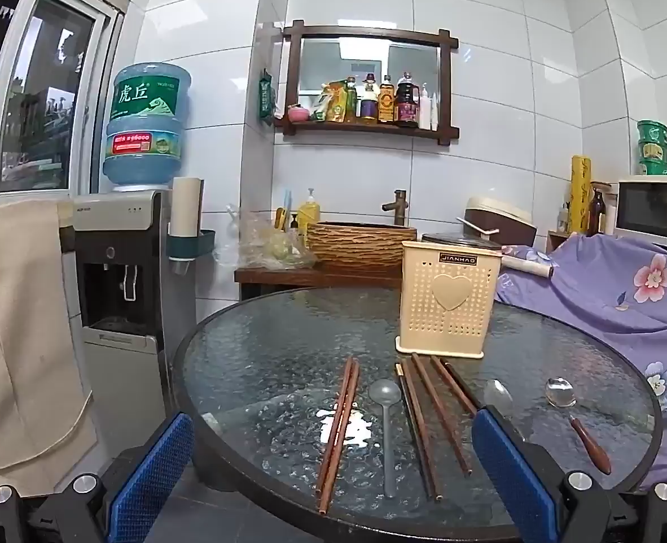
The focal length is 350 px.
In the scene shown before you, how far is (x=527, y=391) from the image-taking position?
0.370 m

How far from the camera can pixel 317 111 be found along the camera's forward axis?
1.305 m

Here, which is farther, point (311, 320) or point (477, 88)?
point (477, 88)

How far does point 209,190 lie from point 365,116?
0.682 m

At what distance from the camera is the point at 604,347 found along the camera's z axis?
51.4 cm

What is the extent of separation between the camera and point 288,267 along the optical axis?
110.3cm

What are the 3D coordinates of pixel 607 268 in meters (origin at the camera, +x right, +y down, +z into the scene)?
(0.937, -0.043, 0.917)

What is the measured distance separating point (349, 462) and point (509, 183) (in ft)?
4.874

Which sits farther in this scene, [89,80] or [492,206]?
[492,206]

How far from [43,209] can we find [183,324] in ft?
1.959

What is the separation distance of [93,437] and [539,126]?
2240 millimetres

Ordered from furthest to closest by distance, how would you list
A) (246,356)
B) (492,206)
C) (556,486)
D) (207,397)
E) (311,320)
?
(492,206), (311,320), (246,356), (207,397), (556,486)

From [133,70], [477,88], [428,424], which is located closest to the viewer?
[428,424]

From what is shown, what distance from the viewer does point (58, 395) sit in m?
0.759

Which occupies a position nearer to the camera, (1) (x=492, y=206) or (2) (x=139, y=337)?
(2) (x=139, y=337)

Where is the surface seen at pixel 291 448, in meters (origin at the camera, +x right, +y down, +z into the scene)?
(-0.036, 0.149, 0.266)

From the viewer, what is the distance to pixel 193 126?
41.03 inches

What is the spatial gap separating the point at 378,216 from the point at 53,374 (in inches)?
53.30

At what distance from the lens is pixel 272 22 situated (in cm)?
114.0

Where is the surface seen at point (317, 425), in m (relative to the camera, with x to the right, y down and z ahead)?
(-0.015, 0.144, 0.303)

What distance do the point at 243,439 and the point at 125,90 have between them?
101.0 centimetres

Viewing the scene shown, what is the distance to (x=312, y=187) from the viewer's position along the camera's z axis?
1.453 meters

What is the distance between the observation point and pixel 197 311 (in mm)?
1153
